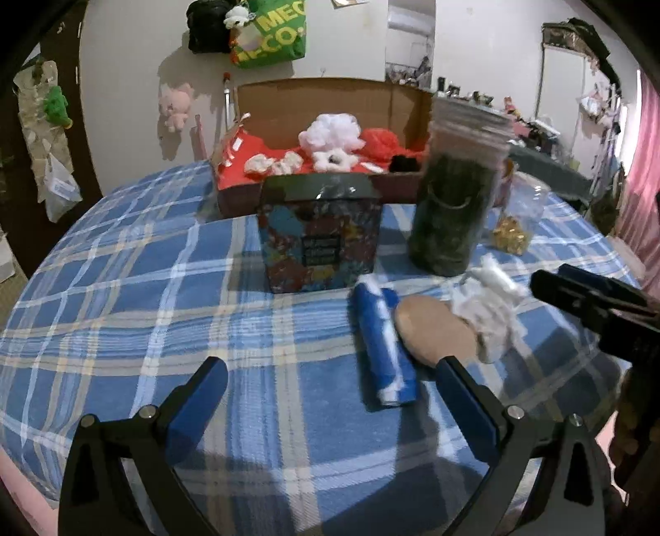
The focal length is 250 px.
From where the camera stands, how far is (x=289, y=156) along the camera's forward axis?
0.971ft

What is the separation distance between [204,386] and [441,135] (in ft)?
0.58

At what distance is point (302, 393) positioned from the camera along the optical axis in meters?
0.12

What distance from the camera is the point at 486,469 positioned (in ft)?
0.27

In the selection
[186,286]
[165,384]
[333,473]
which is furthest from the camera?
[186,286]

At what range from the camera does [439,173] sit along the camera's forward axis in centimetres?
13.9

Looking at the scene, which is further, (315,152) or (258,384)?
(315,152)

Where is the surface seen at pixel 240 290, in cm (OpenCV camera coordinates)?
(-6.0, 0.3, 16.2)

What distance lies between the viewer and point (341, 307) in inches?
6.06

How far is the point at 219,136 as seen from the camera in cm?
106.2

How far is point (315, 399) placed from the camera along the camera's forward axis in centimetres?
11.3

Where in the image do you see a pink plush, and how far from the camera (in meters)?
[177,105], 0.804 meters

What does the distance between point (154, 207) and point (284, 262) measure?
25.3cm

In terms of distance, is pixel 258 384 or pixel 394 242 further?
pixel 394 242

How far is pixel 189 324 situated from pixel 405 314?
0.13m

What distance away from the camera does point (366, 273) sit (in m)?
0.16

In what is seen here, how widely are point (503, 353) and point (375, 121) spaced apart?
0.45m

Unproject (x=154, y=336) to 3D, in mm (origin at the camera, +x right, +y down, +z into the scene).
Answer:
(-112, 32, 131)

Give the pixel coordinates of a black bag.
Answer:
[206,29]
